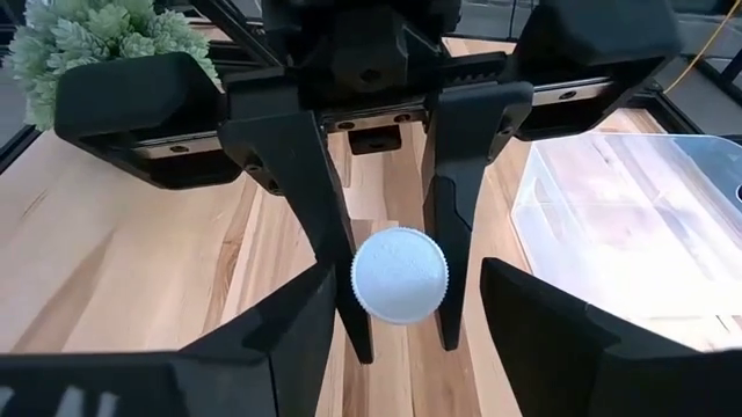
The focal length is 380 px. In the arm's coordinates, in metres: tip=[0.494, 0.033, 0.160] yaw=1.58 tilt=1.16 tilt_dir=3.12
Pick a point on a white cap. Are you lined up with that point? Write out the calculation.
White cap: at (400, 268)
Spot straight below the gripper: (417, 271)
Gap right in the image ≈ -0.006 m
Gap up in the image ≈ -0.003 m
Image right, in the arm's axes = (cos(yaw), sin(yaw)) = (cos(1.58), sin(1.58)) = (-0.009, 1.000)
Image up, in the arm's axes = (-sin(yaw), cos(yaw)) = (-1.000, -0.009)
Move = gap right × image right + gap up × image up = -0.006 × (-0.009, 1.000) + (-0.003) × (-1.000, -0.009) = (0.003, -0.006) m
Goal = tip + move = (0.494, 0.033) + (0.003, -0.006) = (0.497, 0.027) m
Length of the move = √(0.003² + (-0.006)²) = 0.007 m
Lined up (within 0.02 m)? 0.007 < 0.02, so yes
